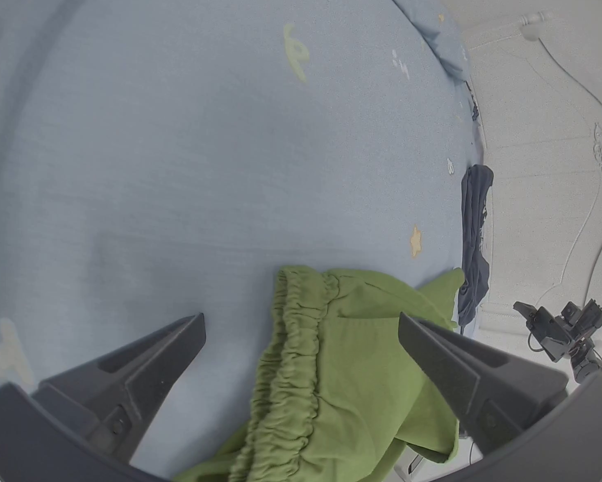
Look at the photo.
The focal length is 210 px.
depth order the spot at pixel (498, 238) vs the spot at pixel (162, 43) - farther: The spot at pixel (498, 238).
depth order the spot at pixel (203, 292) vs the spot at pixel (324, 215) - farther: The spot at pixel (324, 215).
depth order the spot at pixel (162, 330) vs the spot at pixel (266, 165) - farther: The spot at pixel (266, 165).
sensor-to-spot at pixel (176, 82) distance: 0.072 m.
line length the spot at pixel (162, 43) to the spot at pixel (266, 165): 0.084 m.
